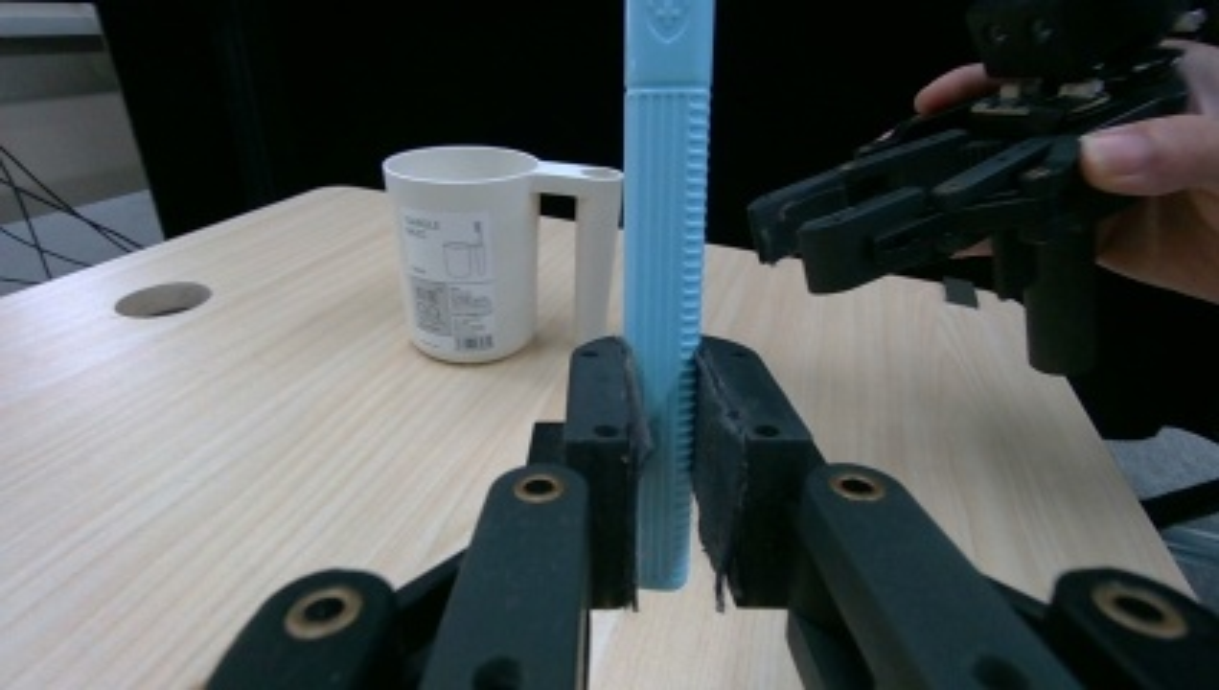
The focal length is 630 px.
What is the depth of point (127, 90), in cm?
113.5
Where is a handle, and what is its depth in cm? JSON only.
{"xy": [590, 182], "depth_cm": 29.4}
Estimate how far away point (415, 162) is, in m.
0.324
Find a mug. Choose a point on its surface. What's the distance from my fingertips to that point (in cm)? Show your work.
Where the fingertips would meet: at (662, 386), depth ≈ 11.4 cm
Mug: at (467, 191), depth ≈ 28.0 cm
Forward = object depth - fingertip depth = 28.0 - 11.4 = 16.6 cm
Right of the fingertips ≈ -7.3 cm
Down from the fingertips ≈ -7.7 cm
Total distance = √(forward² + right² + down²) = √(16.6² + (-7.3)² + (-7.7)²) = 19.7 cm
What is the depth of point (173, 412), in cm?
28.1
